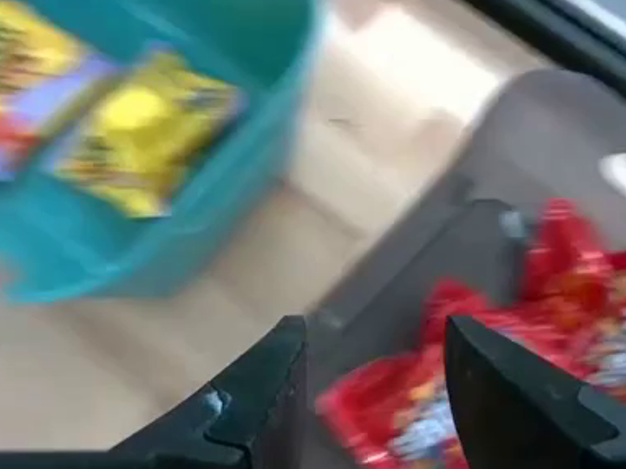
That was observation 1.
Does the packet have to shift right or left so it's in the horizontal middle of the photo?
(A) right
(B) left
(A) right

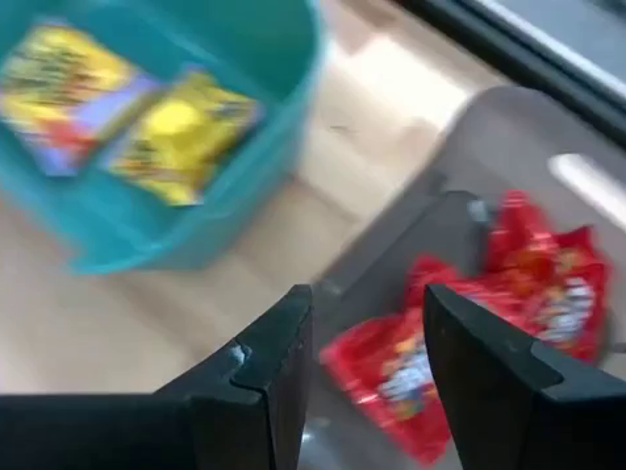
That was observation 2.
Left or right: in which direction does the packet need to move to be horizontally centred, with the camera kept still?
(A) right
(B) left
(A) right

